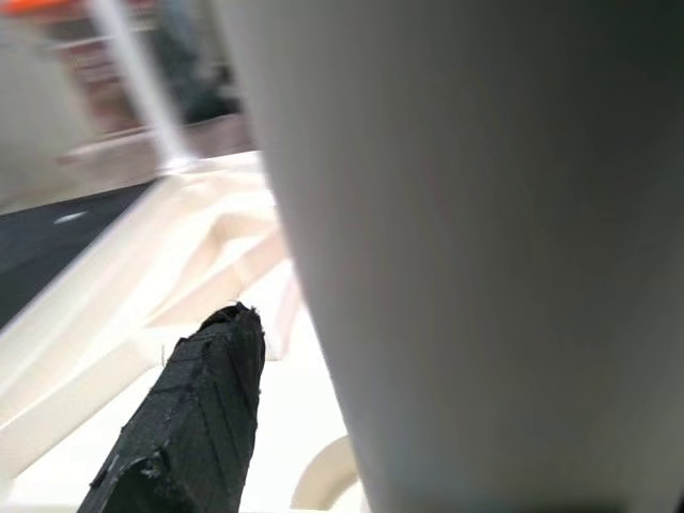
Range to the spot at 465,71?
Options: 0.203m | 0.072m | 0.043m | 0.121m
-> 0.072m
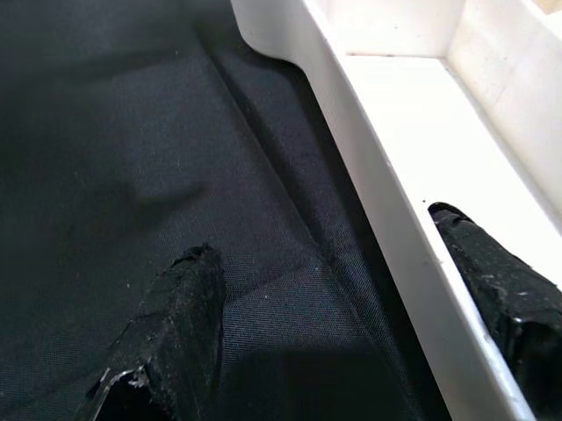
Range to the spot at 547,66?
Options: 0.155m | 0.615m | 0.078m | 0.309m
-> 0.155m
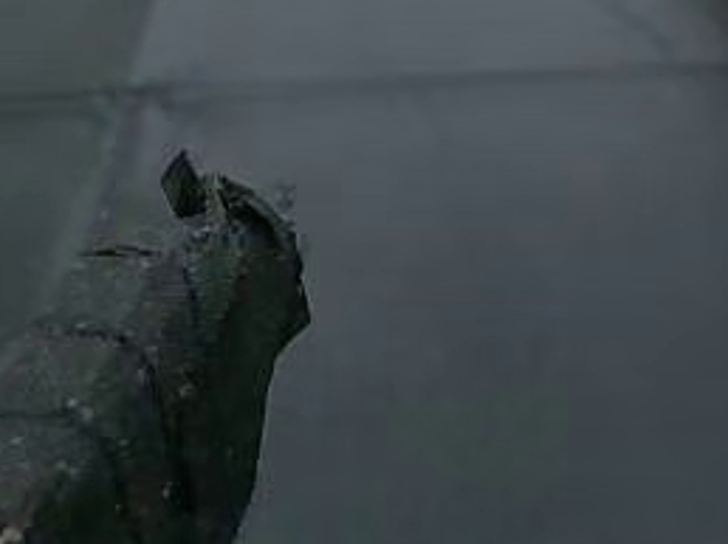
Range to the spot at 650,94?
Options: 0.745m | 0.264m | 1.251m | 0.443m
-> 0.264m
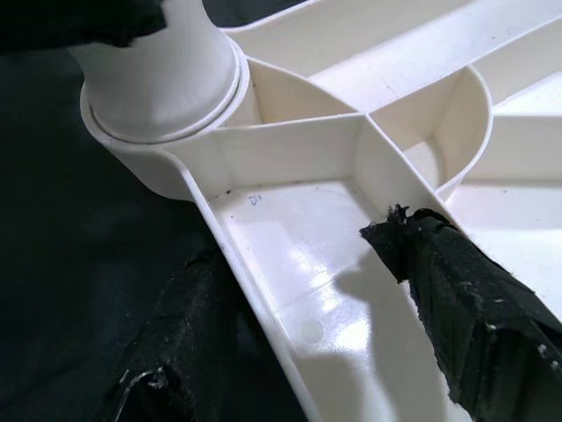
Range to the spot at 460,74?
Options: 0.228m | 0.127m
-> 0.127m
